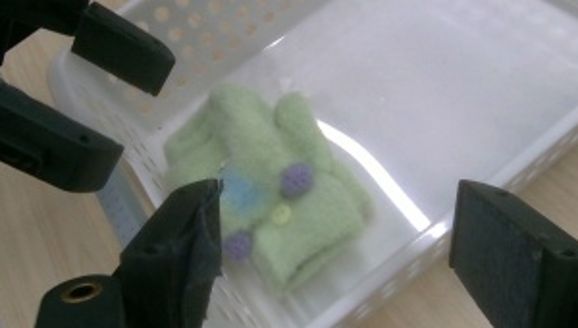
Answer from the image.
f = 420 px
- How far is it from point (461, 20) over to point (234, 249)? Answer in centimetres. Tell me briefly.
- Between point (461, 20) and point (234, 249), the distance is 21 centimetres.
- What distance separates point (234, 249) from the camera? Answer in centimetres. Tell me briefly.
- Point (234, 249) is at a depth of 21 centimetres.
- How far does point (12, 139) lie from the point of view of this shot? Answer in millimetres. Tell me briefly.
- The distance from the camera to point (12, 139) is 122 millimetres.
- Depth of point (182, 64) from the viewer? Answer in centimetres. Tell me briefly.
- Point (182, 64) appears at a camera distance of 29 centimetres.
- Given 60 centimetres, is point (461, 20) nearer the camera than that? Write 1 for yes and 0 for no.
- 1
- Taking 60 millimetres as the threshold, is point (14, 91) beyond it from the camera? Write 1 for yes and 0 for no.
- 1
